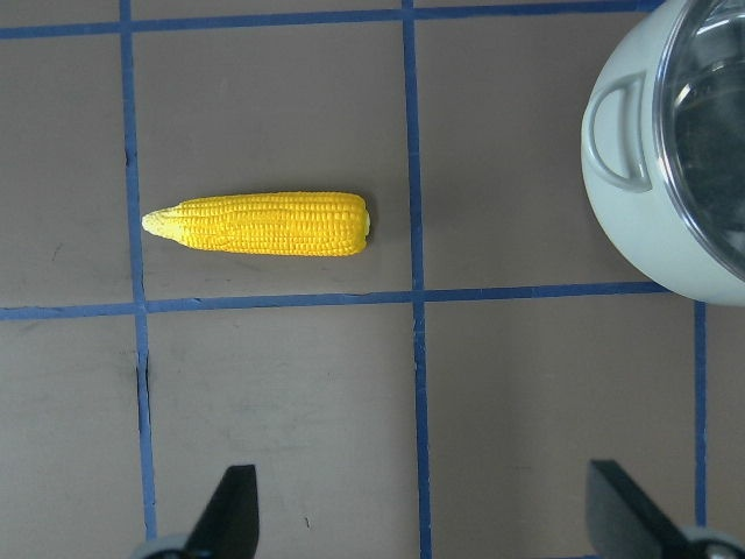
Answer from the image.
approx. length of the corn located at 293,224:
18.6 cm
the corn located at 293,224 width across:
4.7 cm
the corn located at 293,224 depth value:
41.7 cm
